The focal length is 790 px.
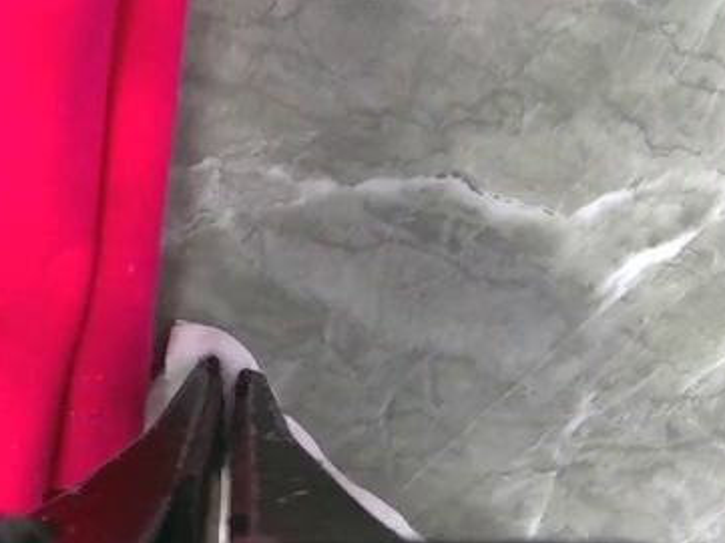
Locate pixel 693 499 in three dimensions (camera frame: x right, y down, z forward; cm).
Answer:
(7.3, 5.1, 18.4)

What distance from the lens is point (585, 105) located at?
14.7 centimetres

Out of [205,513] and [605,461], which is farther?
[605,461]

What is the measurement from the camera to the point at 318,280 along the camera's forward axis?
148 mm

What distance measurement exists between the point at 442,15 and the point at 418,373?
0.222 feet

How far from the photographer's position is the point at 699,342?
0.554 ft

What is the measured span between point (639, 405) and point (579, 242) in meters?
0.041

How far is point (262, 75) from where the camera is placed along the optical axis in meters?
0.133

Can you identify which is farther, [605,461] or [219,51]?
[605,461]

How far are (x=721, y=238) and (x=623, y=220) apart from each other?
0.069 feet

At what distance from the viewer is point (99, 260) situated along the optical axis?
0.122 meters

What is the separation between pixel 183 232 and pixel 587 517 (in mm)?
110

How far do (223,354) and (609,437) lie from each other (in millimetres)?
85

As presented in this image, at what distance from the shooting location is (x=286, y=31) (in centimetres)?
13.2

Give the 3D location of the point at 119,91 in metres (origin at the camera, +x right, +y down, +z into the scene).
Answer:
(-0.037, -0.028, 0.118)

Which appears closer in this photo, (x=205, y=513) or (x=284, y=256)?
(x=205, y=513)

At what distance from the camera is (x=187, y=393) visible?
0.125 meters

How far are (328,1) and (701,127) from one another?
0.073 metres

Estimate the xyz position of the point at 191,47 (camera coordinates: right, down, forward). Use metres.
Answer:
(-0.029, -0.037, 0.130)

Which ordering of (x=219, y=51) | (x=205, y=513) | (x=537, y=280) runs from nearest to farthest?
(x=205, y=513), (x=219, y=51), (x=537, y=280)

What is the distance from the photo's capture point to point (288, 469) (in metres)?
0.094

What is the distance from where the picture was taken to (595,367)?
0.167 m

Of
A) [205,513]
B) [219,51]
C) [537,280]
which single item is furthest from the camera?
[537,280]
